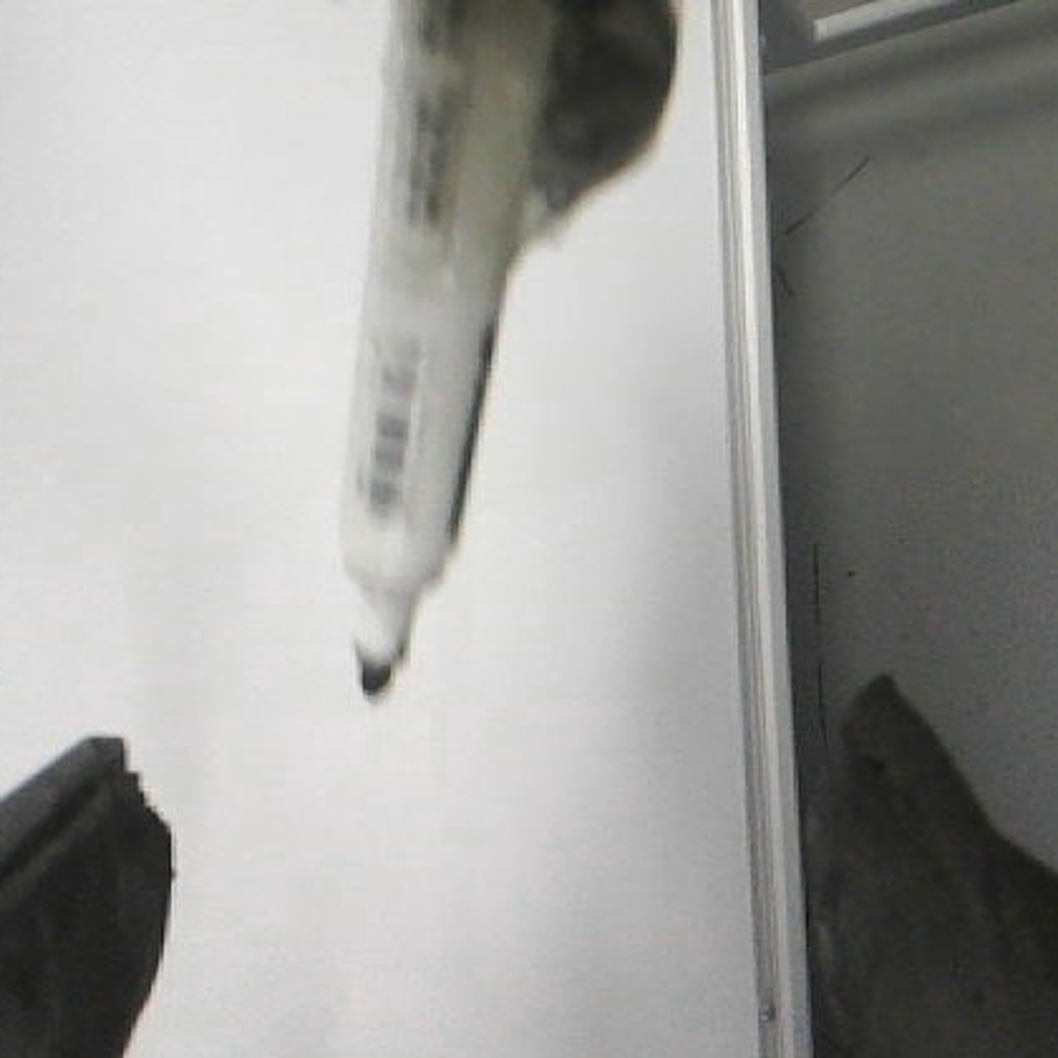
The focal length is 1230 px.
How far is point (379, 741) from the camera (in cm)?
31.3
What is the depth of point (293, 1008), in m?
0.298
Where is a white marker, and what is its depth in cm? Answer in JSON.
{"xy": [467, 64], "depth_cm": 11.0}
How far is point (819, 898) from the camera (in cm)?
10.7
